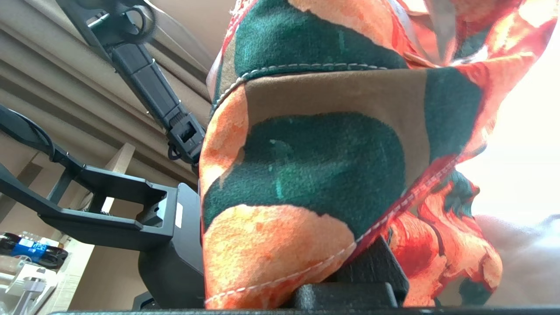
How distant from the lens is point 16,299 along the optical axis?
0.92 metres

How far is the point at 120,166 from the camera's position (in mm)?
1591

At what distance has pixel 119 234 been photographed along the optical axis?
0.32m

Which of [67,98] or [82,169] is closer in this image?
[82,169]

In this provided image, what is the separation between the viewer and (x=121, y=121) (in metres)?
1.64

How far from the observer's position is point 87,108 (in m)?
1.57

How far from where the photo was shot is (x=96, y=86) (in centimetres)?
149.8

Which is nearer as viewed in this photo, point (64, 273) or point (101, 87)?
point (64, 273)

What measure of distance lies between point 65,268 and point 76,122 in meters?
0.95

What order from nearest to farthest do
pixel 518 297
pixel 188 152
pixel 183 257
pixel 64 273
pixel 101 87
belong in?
pixel 518 297
pixel 183 257
pixel 188 152
pixel 64 273
pixel 101 87

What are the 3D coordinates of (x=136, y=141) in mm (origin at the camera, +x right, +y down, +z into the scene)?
(-899, -97, 1750)

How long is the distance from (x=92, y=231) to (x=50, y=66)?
60.97 inches

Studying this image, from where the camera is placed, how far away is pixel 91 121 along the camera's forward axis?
162.5 cm

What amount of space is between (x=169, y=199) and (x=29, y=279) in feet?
3.10

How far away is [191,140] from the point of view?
2.334ft

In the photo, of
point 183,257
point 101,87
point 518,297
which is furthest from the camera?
point 101,87

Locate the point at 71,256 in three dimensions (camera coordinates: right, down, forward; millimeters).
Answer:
(-774, 366, 1031)

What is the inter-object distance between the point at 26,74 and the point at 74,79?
0.20 m

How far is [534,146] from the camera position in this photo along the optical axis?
1.108ft

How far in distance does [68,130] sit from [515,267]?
203.7 cm

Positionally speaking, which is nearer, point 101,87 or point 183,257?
point 183,257

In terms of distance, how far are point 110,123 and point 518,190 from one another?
1.83m

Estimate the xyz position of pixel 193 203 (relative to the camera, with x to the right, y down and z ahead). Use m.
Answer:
(-0.139, 0.073, 0.448)
